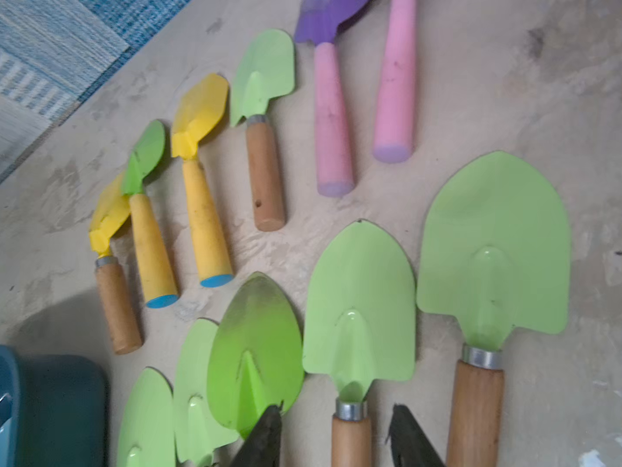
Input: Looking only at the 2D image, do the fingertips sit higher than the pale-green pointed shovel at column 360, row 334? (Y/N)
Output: N
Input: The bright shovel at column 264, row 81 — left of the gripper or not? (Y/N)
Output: Y
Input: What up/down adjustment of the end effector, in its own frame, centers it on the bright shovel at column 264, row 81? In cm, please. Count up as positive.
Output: 10.3
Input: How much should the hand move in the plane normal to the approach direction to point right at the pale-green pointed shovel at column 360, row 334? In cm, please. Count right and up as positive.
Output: 1.3, -2.9
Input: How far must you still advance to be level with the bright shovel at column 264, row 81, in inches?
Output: 8.8
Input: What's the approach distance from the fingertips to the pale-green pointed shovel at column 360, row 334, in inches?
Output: 3.1
